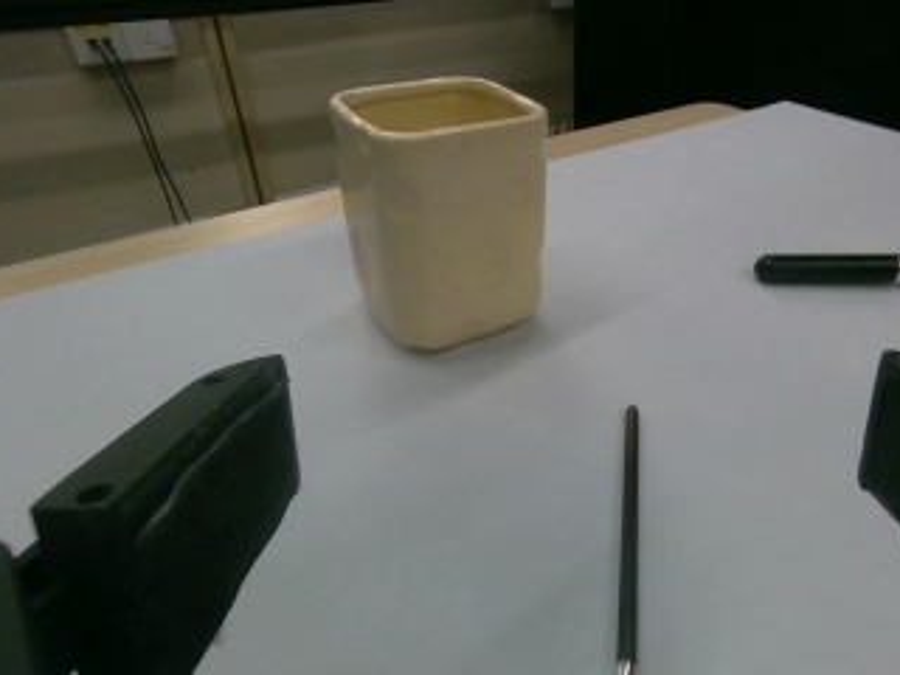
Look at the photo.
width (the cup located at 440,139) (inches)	4
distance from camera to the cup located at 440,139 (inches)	9
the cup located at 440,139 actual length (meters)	0.13
